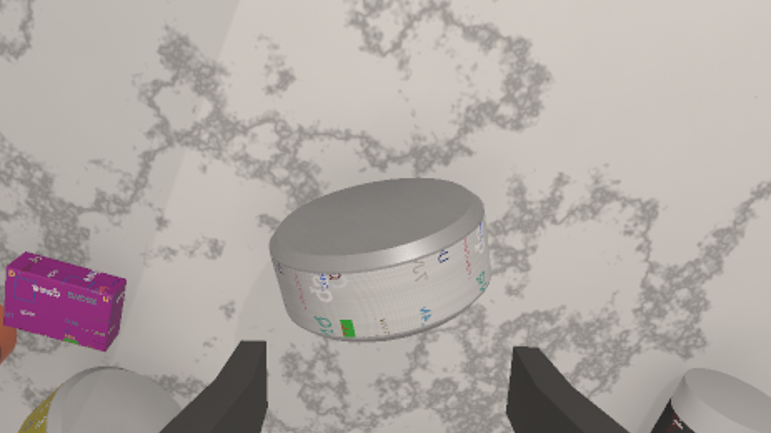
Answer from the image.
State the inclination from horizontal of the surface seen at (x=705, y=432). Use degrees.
50

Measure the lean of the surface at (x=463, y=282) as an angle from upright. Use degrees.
46

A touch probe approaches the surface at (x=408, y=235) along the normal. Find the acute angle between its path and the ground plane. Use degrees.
1

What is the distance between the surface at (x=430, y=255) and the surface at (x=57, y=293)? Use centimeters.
18.6

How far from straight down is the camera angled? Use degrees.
21

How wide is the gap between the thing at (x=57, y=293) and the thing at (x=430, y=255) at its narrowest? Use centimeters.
9.0

